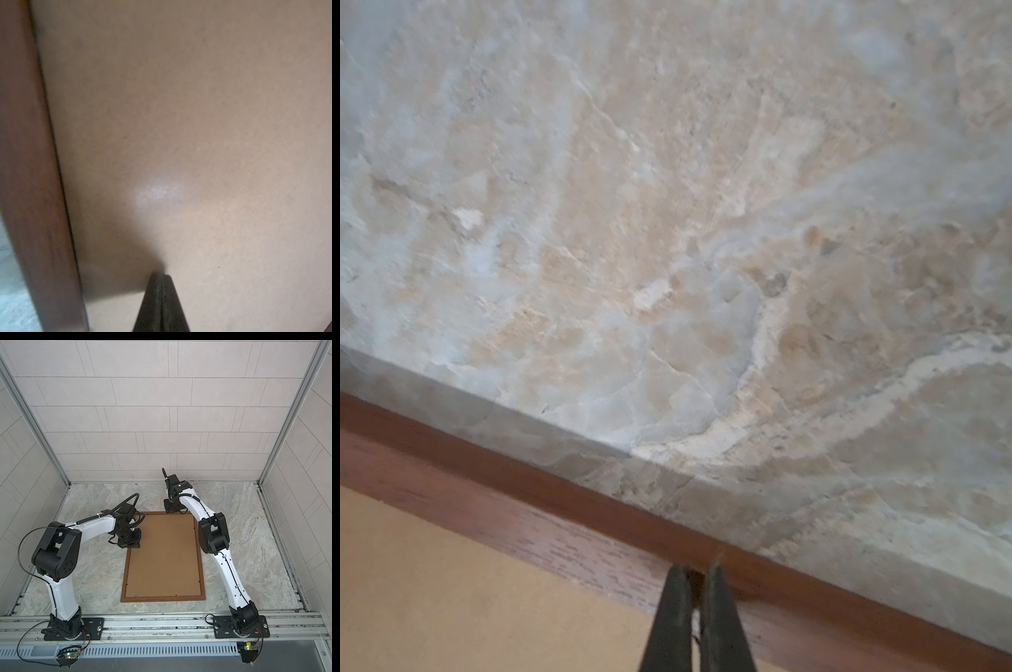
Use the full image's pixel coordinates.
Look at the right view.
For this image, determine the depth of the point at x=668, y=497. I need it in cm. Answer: The camera is 11.0 centimetres from the point at x=668, y=497.
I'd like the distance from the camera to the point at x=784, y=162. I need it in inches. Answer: About 3.9 inches.
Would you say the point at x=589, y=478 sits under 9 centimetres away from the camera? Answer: No
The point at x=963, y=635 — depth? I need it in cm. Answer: That's 9.7 centimetres.
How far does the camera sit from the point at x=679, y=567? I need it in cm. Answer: Somewhere near 8.9 centimetres.
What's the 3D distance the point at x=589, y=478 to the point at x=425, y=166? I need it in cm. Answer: roughly 9.1 centimetres
